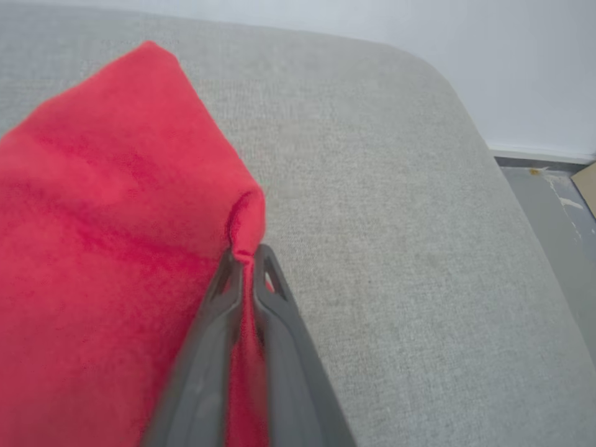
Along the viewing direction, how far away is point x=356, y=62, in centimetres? 30.1 centimetres
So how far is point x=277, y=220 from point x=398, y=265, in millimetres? 79 millimetres
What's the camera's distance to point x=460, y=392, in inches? 6.6 inches
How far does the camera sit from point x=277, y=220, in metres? 0.177 metres
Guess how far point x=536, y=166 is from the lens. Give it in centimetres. 90.6 centimetres
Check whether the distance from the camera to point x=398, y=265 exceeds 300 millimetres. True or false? false
